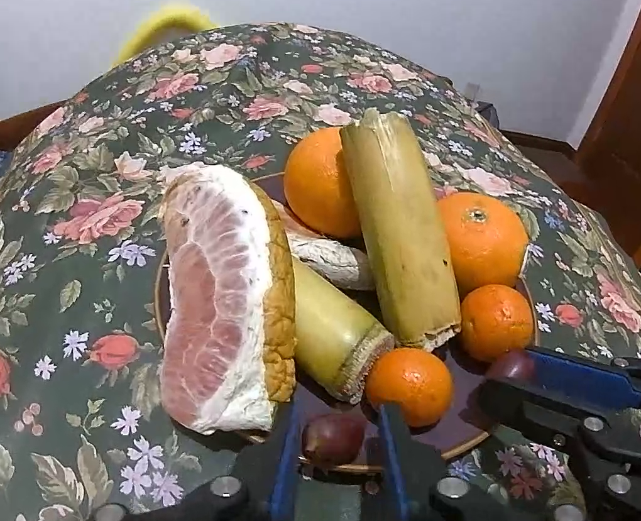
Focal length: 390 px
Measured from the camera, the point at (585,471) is 0.08 m away.
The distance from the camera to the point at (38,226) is 0.20 m.
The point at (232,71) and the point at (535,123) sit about 2.00 m from each other.
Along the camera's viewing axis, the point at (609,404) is 0.11 m out.
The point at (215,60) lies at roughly 0.44 m from the camera.
